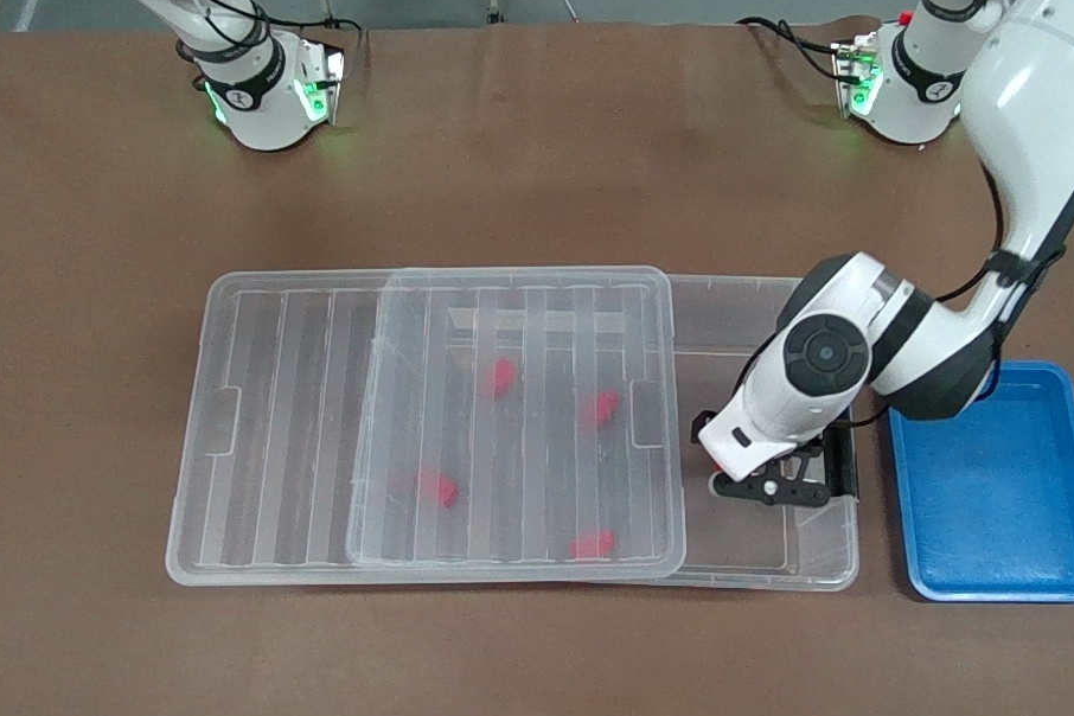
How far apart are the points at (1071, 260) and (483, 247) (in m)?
0.914
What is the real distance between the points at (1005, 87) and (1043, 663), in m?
0.749
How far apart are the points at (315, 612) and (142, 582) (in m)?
0.241
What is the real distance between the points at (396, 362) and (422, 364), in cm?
3.2
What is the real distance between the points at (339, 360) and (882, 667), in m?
0.788
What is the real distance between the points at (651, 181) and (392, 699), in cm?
85.1
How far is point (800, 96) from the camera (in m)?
1.327
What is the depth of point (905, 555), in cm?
103.8
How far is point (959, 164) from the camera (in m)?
1.266
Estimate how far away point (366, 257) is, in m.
1.232
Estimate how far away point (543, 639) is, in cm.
102.2
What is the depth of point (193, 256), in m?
1.239
